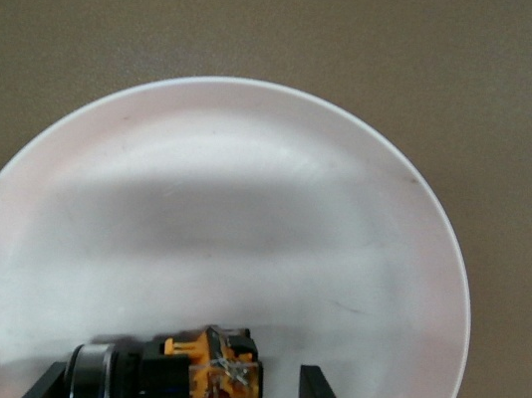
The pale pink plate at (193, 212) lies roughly 2.8 inches from the fingertips.
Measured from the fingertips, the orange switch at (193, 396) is 1.4 inches away.
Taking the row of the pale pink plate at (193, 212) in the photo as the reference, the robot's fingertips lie below it.
